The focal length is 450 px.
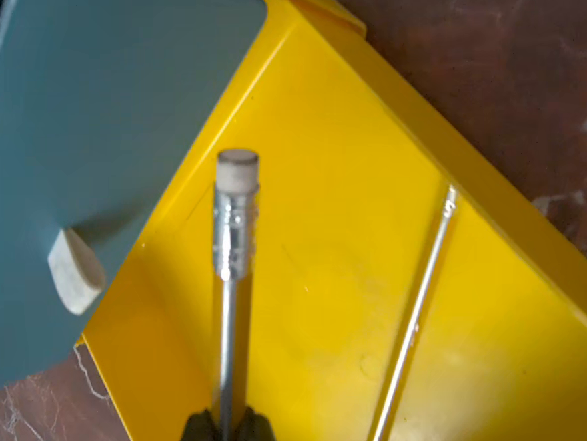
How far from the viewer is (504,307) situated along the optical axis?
0.580 ft

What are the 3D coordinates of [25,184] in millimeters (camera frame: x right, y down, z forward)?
(-72, -9, 110)

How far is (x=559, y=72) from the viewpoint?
16.1 centimetres

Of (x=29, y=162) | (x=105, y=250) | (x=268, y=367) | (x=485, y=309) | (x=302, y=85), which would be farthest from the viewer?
(x=268, y=367)

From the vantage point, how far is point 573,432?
17.2 centimetres

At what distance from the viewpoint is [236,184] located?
75 millimetres

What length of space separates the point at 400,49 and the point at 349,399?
14.4cm

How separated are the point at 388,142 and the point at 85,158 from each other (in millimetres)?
120

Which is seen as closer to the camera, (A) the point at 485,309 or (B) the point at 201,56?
(B) the point at 201,56

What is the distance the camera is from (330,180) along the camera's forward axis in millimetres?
205

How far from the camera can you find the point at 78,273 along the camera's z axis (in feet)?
0.432

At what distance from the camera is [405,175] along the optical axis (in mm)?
188

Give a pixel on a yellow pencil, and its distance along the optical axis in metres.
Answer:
[235,244], 0.079 metres

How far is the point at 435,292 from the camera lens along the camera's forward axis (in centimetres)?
18.9

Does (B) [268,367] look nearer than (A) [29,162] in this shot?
No

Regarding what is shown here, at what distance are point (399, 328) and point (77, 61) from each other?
0.158m

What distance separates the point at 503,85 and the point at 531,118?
0.047 ft

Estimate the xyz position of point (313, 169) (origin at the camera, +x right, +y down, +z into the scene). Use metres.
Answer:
(0.008, -0.023, 0.209)
